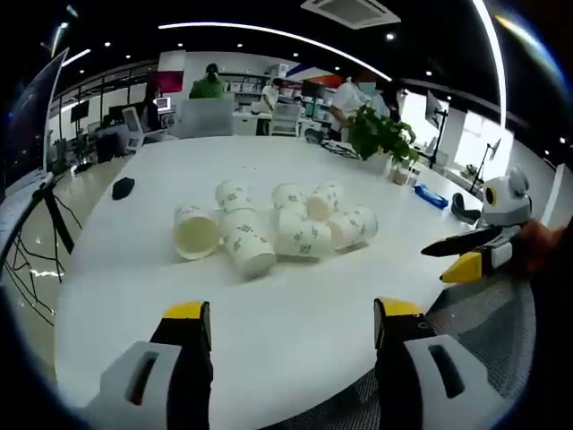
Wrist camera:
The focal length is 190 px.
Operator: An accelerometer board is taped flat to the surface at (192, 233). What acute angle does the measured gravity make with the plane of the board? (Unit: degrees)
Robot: About 7 degrees
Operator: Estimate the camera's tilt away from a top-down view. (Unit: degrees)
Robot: About 57 degrees
